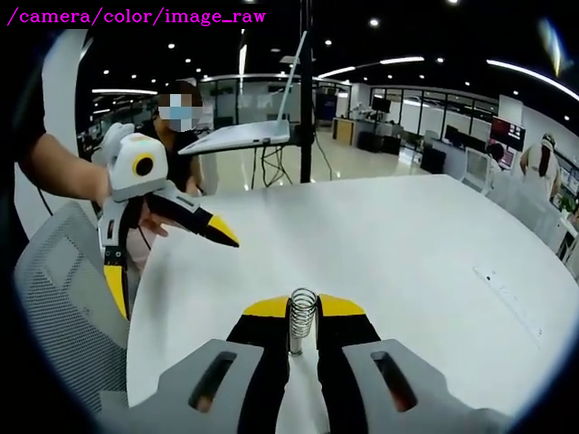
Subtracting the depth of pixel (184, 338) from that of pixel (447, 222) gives 8.9 in.
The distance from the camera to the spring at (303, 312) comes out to 4.4 in.
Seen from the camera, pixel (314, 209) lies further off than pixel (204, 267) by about 6.5 in.
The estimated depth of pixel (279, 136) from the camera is 15.3 in.
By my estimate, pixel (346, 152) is 163.3 in from the camera.
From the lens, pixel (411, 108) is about 168.9 in away.
